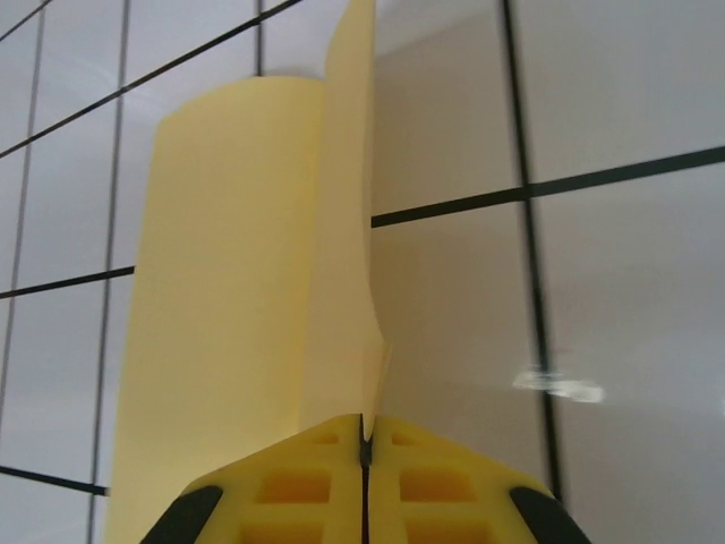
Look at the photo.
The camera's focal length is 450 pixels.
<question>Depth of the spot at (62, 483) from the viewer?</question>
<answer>about 21.8 cm</answer>
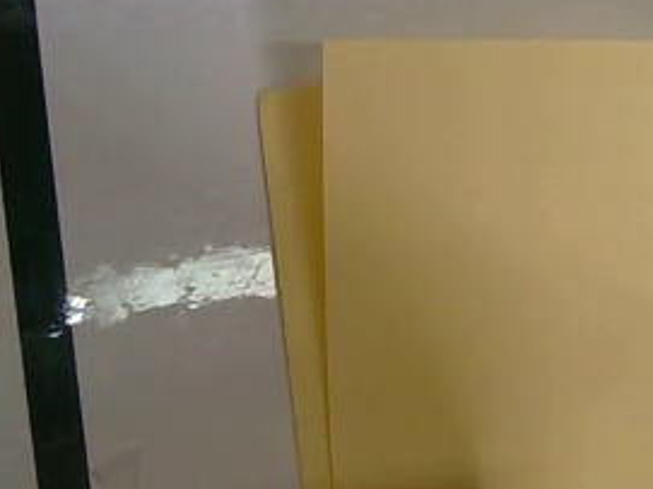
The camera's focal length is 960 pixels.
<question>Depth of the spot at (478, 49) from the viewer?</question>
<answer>about 9.4 cm</answer>
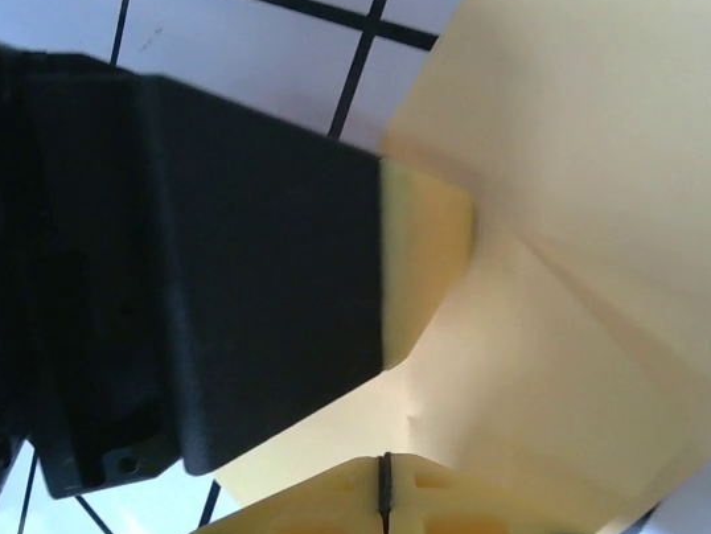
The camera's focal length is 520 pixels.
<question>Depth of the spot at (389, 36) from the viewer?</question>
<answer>about 12.5 cm</answer>
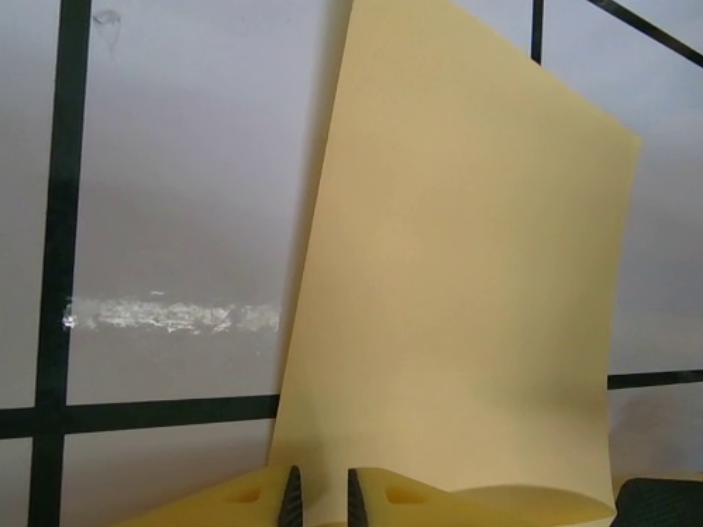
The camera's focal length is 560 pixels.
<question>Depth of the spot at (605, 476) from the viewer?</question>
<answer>about 14.9 cm</answer>
